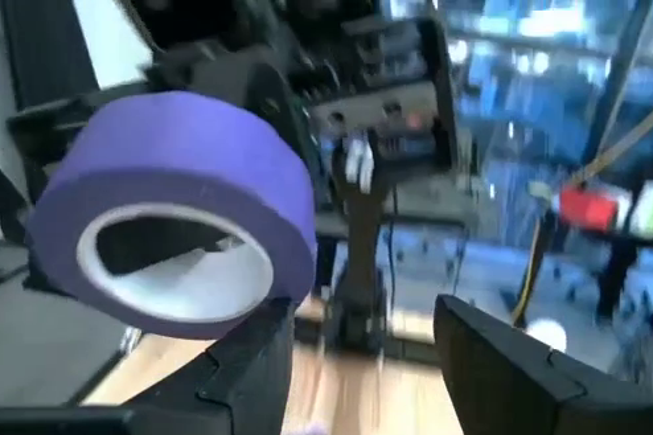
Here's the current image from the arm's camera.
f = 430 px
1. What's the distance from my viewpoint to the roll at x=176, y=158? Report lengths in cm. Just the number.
9.0
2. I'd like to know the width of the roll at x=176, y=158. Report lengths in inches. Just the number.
2.4
